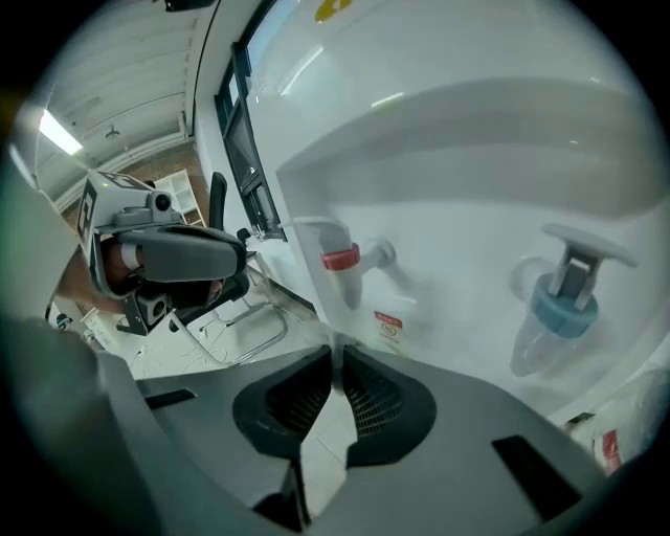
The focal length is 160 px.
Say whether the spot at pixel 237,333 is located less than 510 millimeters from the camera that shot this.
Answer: nope
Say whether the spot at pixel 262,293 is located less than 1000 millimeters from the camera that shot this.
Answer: nope
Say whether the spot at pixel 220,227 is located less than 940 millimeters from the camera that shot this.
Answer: yep
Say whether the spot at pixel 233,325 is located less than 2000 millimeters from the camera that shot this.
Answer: yep
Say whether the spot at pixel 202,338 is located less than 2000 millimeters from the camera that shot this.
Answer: yep
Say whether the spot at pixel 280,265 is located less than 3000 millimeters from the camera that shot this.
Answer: yep
